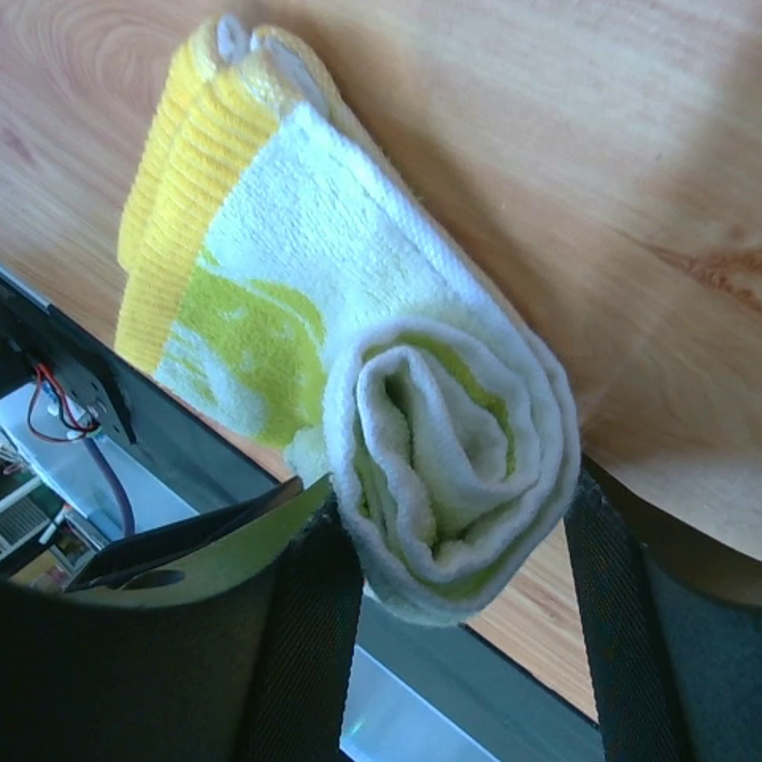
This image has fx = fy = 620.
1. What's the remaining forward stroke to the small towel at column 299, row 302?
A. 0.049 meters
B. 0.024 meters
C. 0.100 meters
B
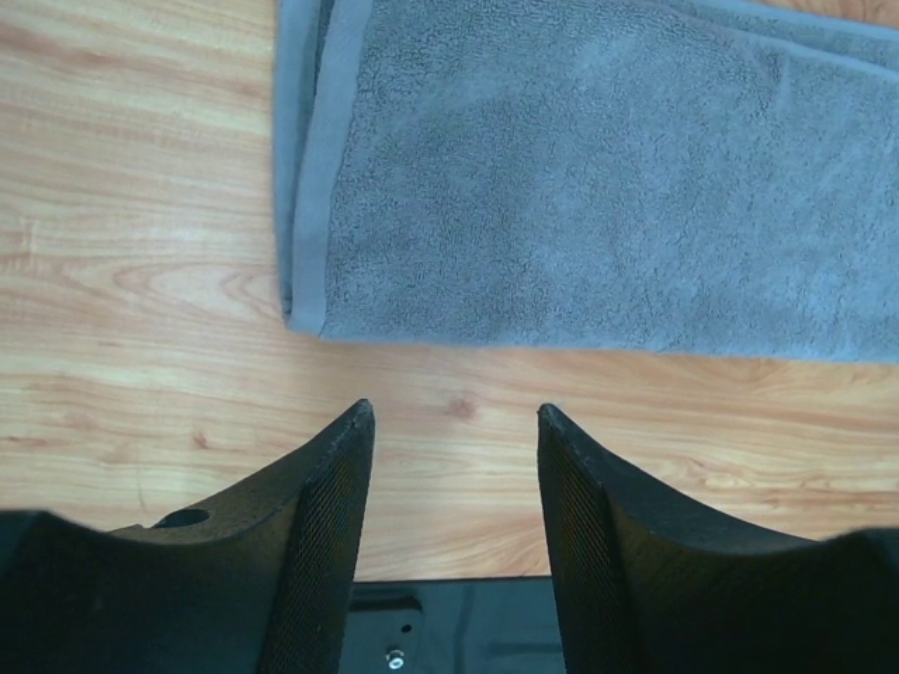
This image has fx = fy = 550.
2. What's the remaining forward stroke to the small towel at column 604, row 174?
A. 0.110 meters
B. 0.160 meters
B
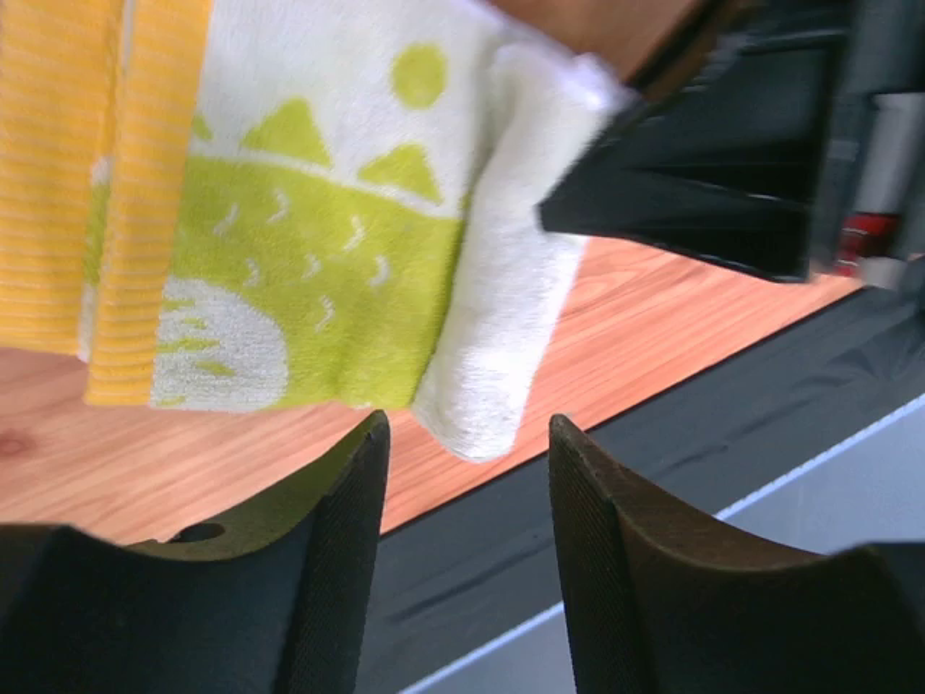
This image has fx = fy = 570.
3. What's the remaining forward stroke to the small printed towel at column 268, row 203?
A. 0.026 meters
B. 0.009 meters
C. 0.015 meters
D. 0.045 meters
D
